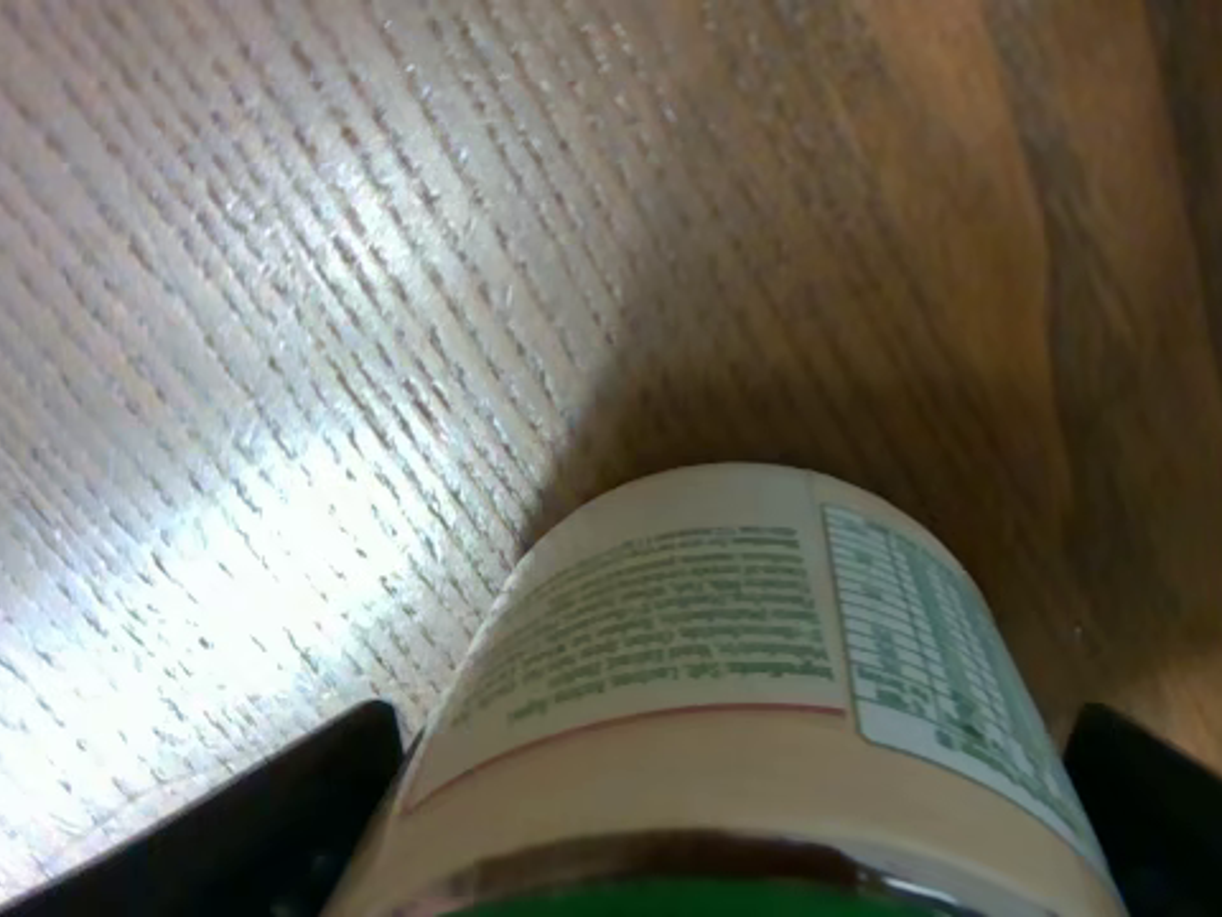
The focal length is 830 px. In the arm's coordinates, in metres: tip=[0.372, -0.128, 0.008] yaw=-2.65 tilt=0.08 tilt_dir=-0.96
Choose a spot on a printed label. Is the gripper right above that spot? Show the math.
Printed label: at (940, 699)
Where the gripper would land: (718, 656)
Gap right in the image ≈ 0.019 m
Gap up in the image ≈ 0.021 m, ignoring height (the point only appears below the landing spot because of the viewpoint)
Image right, in the arm's axes = (cos(yaw), sin(yaw)) = (cos(-2.65), sin(-2.65)) = (-0.882, -0.472)
Image up, in the arm's axes = (-sin(yaw), cos(yaw)) = (0.472, -0.882)
Move = gap right × image right + gap up × image up = 0.019 × (-0.882, -0.472) + 0.021 × (0.472, -0.882) = (-0.007, -0.027) m
New position = tip + move = (0.372, -0.128) + (-0.007, -0.027) = (0.365, -0.155) m
Distance to move = √((-0.007)² + (-0.027)²) = 0.028 m
Lined up (within 0.02 m)? 0.028 ≥ 0.02, so no
